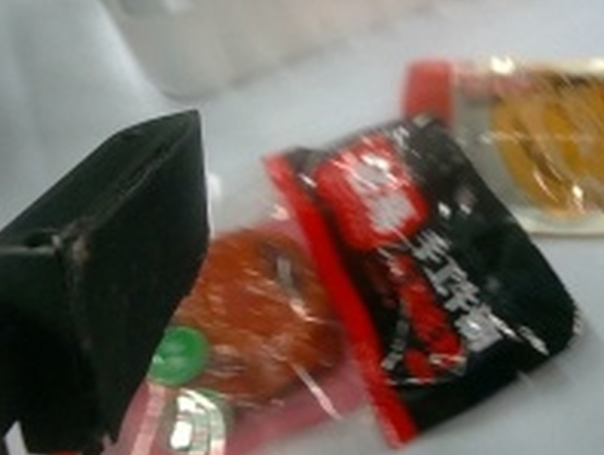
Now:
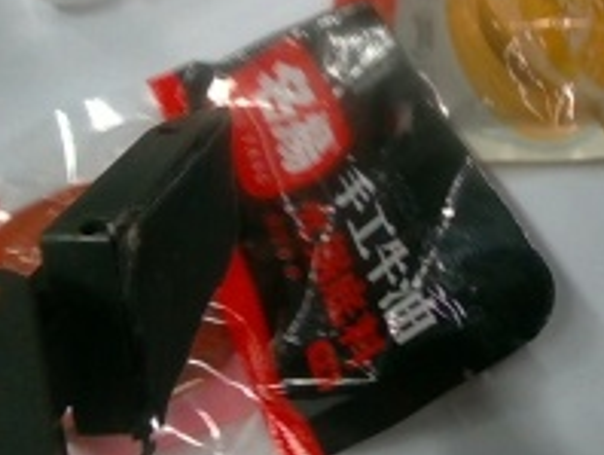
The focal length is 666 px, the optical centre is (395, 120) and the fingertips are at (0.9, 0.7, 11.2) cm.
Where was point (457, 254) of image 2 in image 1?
[512, 291]
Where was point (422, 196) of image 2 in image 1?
[484, 252]
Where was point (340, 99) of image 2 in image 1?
[416, 181]
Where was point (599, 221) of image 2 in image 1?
[603, 278]
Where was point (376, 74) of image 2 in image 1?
[444, 166]
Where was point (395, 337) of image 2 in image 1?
[470, 348]
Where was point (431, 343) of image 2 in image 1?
[498, 352]
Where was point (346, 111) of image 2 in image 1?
[421, 190]
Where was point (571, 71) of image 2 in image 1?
[581, 171]
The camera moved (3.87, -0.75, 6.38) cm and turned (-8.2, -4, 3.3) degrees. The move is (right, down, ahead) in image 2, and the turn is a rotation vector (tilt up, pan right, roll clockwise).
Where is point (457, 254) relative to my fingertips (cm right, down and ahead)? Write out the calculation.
Match in image 1: (512, 291)
Lens distortion: small
With the camera's turn undone = (512, 291) rotated by (8.2, 4, -3.3) degrees = (564, 186)
Disparity in x = 564 - 457 = 107 px
Pixels from centre = 564 - 395 = 169 px
Depth = (focal length * move right - pixels from centre * move ahead) / disparity = (666 * 3.87 - 169 * 6.38) / 107 = (2577.42 - 1078.22) / 107 = 1499.2 / 107 = 14.0 cm
Right of the camera = (x - centre x) * depth / focal length = (457 - 395) * 14.0 / 666 = 1.3 cm
Down from the camera = (y - centre y) * depth / focal length = (254 - 120) * 14.0 / 666 = 2.8 cm
From the fingertips = (right, down, depth) - fingertips = (1.3, 2.8, 14.0) - (0.9, 0.7, 11.2) = (0.4, 2.1, 2.8) cm
Would closing now pinch that exact spot? no
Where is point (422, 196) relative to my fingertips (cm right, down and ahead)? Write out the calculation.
Match in image 1: (484, 252)
Lens distortion: small
With the camera's turn undone = (484, 252) rotated by (8.2, 4, -3.3) degrees = (535, 149)
Disparity in x = 535 - 422 = 113 px
Pixels from centre = 535 - 395 = 140 px
Depth = (focal length * move right - pixels from centre * move ahead) / disparity = (666 * 3.87 - 140 * 6.38) / 113 = (2577.42 - 893.2) / 113 = 1684.22 / 113 = 14.9 cm
Right of the camera = (x - centre x) * depth / focal length = (422 - 395) * 14.9 / 666 = 0.6 cm
Down from the camera = (y - centre y) * depth / focal length = (196 - 120) * 14.9 / 666 = 1.7 cm
From the fingertips = (right, down, depth) - fingertips = (0.6, 1.7, 14.9) - (0.9, 0.7, 11.2) = (-0.3, 1.0, 3.7) cm
Would closing now pinch that exact spot? no
